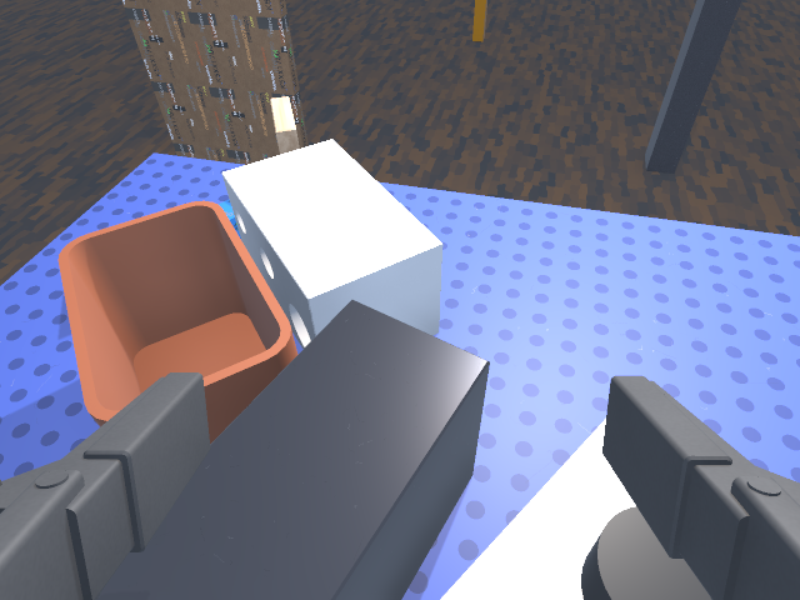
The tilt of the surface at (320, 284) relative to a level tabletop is 0°.
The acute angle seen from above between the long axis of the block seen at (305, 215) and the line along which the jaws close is 58°.
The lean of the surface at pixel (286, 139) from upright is 0°.
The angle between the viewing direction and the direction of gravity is 45°.
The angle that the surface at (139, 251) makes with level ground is 90°.
